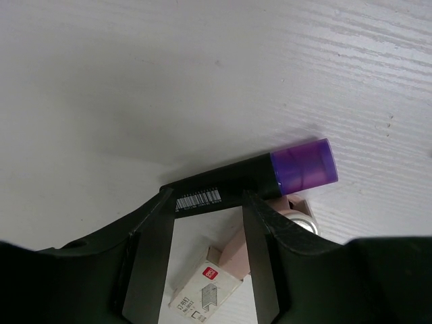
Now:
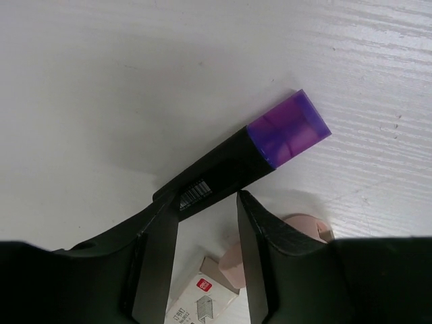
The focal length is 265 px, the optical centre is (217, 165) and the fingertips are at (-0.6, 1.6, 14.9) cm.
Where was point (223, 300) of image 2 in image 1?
[228, 287]
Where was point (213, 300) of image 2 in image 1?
[218, 288]
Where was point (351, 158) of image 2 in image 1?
[349, 153]
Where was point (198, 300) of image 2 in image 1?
[203, 288]
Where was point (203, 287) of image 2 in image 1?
[209, 275]
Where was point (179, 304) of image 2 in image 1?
[184, 293]
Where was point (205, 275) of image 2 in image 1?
[212, 263]
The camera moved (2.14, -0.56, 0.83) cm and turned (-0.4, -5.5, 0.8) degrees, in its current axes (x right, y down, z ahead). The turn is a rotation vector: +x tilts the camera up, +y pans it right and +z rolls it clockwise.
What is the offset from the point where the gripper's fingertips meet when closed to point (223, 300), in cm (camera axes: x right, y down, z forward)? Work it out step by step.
Match in image 1: (228, 287)
Lens distortion: small
Without the rotation = (228, 287) rotated by (0.4, 5.5, -0.8) degrees = (255, 285)
Shift in x = 255 - 223 = 32 px
Pixels from centre = 255 - 217 = 38 px
Depth = (focal length · move right - pixels from centre · move ahead) / shift = (265 · 2.14 - 38 · 0.83) / 32 = (567.1 - 31.54) / 32 = 535.56 / 32 = 16.7 cm
Right of the camera = (x - centre x) · depth / focal length = (223 - 217) · 16.7 / 265 = 0.4 cm
Down from the camera = (y - centre y) · depth / focal length = (300 - 165) · 16.7 / 265 = 8.5 cm
From the fingertips = (right, down, depth) - fingertips = (0.4, 8.5, 16.7) - (-0.6, 1.6, 14.9) = (1.0, 6.9, 1.8) cm
Between the fingers? no
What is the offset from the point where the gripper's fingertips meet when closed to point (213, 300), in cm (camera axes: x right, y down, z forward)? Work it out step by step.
Match in image 1: (218, 288)
Lens distortion: small
Without the rotation = (218, 288) rotated by (0.4, 5.5, -0.8) degrees = (245, 286)
Shift in x = 245 - 213 = 32 px
Pixels from centre = 245 - 217 = 28 px
Depth = (focal length · move right - pixels from centre · move ahead) / shift = (265 · 2.14 - 28 · 0.83) / 32 = (567.1 - 23.24) / 32 = 543.86 / 32 = 17.0 cm
Right of the camera = (x - centre x) · depth / focal length = (213 - 217) · 17.0 / 265 = -0.3 cm
Down from the camera = (y - centre y) · depth / focal length = (300 - 165) · 17.0 / 265 = 8.7 cm
From the fingertips = (right, down, depth) - fingertips = (-0.3, 8.7, 17.0) - (-0.6, 1.6, 14.9) = (0.3, 7.1, 2.1) cm
Between the fingers? no
